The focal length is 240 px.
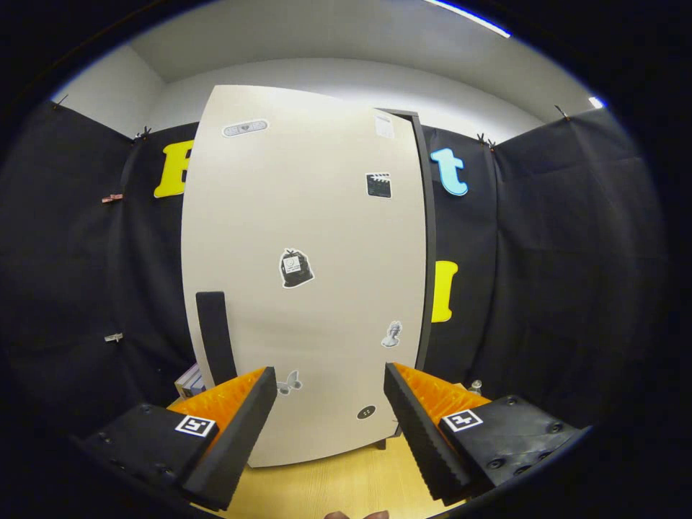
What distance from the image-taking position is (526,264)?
0.878 meters

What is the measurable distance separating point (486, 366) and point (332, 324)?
46.60 inches

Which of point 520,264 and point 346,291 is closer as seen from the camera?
point 346,291

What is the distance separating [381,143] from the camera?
14.10 inches

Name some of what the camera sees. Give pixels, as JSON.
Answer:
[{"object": "booth wall", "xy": [546, 274]}, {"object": "cabinet door", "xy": [304, 274]}, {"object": "ceiling", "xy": [330, 36]}]

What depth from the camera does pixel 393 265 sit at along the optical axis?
0.370 m

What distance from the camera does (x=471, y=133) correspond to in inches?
42.32

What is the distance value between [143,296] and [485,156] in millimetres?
1909

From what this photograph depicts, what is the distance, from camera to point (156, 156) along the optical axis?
733 millimetres

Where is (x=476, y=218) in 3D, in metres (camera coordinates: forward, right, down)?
(1.045, 0.658, -0.238)

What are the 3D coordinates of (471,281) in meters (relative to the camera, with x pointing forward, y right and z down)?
(1.045, 0.621, 0.117)

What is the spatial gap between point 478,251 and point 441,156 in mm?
568

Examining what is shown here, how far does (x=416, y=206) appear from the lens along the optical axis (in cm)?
38.8

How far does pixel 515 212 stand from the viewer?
95.4cm

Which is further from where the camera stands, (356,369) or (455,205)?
(455,205)

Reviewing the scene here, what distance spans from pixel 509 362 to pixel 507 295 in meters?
0.395

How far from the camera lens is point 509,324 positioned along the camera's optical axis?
0.931 metres

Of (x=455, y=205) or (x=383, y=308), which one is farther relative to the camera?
(x=455, y=205)
